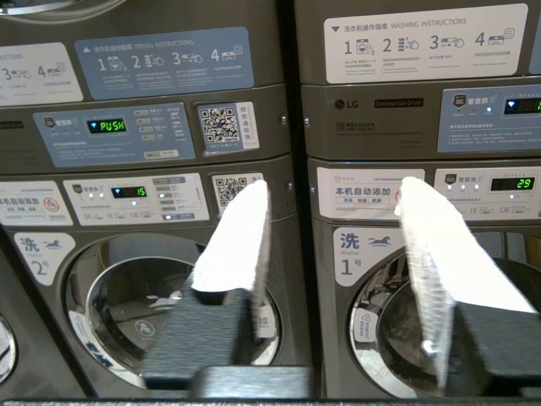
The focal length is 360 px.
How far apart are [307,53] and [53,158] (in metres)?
0.515

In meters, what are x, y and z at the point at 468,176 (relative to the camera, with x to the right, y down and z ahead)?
(0.336, -0.045, 0.598)

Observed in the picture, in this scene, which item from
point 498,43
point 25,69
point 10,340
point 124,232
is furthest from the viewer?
point 10,340

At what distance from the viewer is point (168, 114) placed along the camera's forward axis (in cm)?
66.1

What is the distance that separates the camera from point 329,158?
0.648m

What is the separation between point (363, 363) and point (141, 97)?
75.7cm

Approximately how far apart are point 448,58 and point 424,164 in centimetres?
17.0

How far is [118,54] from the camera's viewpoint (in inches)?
24.43

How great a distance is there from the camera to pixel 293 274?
830mm

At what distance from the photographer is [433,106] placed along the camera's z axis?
1.822 ft

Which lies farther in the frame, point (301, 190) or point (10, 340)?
point (10, 340)

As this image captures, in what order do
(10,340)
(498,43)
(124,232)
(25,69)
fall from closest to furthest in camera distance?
(498,43) < (25,69) < (124,232) < (10,340)

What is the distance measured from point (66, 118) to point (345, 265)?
589 mm

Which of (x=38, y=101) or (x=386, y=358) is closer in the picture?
(x=38, y=101)

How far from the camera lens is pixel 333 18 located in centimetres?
53.6

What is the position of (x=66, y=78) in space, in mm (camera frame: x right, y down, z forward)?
(-342, -209, 651)

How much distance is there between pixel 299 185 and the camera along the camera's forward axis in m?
0.749

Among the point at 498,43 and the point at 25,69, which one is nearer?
the point at 498,43

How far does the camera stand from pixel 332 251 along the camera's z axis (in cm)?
74.5

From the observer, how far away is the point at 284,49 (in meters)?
0.622

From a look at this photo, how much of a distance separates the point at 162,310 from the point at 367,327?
0.491 metres

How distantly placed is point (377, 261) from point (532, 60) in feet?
1.415

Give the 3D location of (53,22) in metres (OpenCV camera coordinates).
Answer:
(-0.340, -0.284, 0.612)
